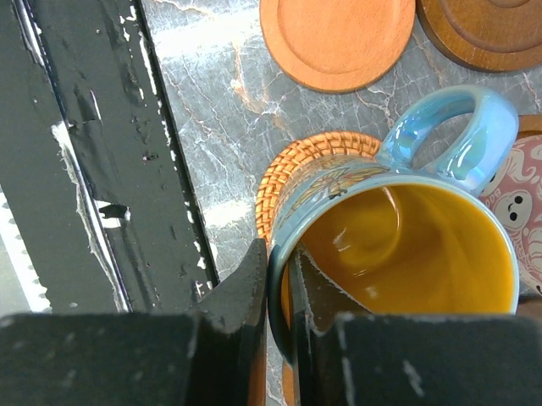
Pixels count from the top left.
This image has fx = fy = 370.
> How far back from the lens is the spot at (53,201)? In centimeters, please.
Around 24.0cm.
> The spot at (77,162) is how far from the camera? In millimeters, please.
Around 235mm.
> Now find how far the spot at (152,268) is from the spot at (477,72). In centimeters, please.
Around 24.5cm.
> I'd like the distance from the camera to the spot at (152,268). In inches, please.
Around 9.9in.
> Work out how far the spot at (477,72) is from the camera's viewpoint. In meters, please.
Around 0.221m.
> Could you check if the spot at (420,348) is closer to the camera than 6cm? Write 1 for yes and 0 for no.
1
